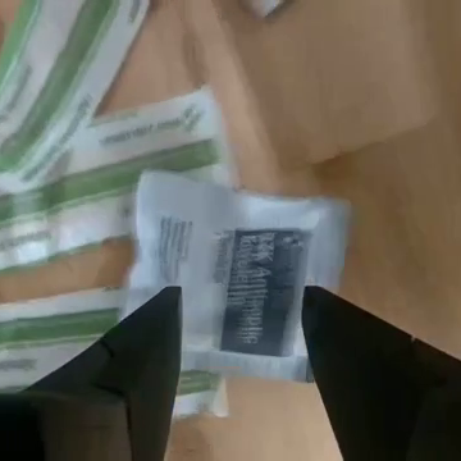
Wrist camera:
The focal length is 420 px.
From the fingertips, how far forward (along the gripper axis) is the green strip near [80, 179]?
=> Around 1.5cm forward.
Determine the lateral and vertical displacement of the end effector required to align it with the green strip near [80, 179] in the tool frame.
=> It's 4.6cm left and 2.9cm up.
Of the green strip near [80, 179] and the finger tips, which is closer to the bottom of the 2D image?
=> The finger tips are nearer the bottom of the 2D image than the green strip near [80, 179].
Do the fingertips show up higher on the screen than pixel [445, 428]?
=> Yes.
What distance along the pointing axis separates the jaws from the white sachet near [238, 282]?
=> That'd be 0.6cm.
